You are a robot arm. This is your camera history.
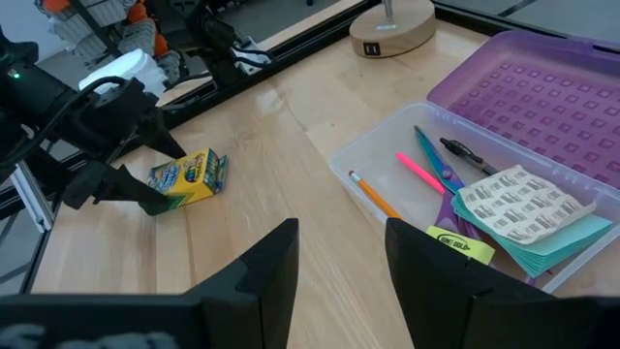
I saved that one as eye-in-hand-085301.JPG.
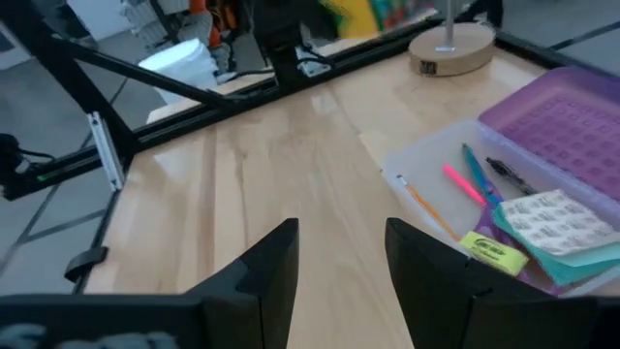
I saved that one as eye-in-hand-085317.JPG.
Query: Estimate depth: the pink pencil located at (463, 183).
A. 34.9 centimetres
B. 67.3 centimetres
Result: A
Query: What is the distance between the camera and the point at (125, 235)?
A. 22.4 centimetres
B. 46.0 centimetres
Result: B
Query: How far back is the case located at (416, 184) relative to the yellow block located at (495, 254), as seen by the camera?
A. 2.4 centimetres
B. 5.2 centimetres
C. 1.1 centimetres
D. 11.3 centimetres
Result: D
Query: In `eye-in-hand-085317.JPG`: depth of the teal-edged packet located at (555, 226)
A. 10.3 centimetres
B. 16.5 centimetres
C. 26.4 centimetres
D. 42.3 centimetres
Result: C
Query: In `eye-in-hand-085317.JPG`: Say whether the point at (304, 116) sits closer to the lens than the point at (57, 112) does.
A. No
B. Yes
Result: B
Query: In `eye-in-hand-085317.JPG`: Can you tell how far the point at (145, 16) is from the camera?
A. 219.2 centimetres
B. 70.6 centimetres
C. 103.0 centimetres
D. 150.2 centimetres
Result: A
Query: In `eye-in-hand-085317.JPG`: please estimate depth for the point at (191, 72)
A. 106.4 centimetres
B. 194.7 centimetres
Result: B
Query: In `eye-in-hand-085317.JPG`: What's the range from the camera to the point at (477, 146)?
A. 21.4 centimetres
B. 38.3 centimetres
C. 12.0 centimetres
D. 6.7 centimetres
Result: B
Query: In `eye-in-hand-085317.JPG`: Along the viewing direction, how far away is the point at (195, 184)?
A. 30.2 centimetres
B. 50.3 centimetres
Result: B
